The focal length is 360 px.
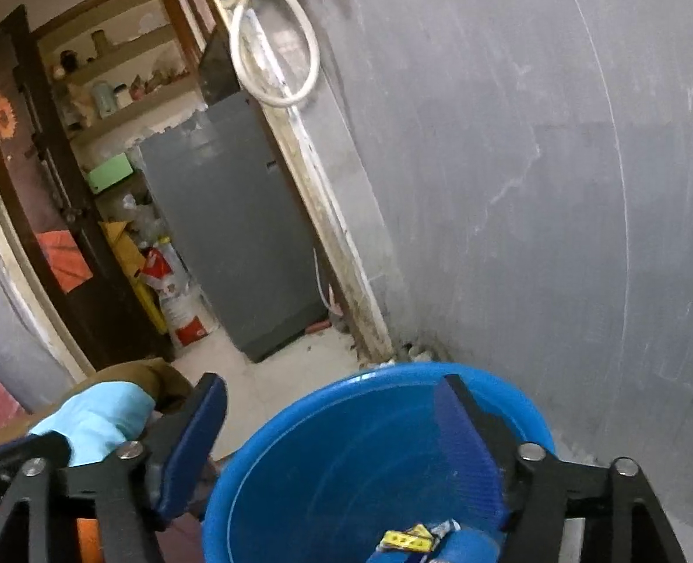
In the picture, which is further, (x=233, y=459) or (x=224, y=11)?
(x=224, y=11)

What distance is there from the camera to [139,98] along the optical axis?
155.5 cm

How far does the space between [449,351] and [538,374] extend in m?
0.313

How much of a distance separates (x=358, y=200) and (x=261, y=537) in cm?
71.8

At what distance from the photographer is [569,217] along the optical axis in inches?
14.97

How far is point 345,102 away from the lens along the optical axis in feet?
2.311

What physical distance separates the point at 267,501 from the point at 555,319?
46.6 centimetres

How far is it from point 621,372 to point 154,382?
59.8 centimetres

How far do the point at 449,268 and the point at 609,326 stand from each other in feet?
1.183

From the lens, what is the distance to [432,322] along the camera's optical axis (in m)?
0.887

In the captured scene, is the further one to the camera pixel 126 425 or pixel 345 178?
pixel 345 178

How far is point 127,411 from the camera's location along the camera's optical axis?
24.6cm

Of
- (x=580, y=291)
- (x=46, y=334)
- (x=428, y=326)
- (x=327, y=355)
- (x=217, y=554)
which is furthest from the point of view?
(x=327, y=355)

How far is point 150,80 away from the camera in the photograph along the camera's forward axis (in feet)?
5.115

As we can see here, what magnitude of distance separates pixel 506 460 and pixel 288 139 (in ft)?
2.600

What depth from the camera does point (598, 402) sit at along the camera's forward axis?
444mm

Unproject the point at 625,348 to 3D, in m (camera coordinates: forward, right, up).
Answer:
(0.368, 0.378, -0.088)

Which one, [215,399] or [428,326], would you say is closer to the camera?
[215,399]

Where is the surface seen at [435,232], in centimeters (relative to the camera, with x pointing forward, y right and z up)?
(68.3, 17.5, 9.5)

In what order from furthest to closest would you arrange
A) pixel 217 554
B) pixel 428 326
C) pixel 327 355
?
pixel 327 355, pixel 428 326, pixel 217 554

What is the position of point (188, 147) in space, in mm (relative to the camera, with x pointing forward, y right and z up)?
(966, -478, 414)

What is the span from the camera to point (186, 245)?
3.415 ft

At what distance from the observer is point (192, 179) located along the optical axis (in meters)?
0.997
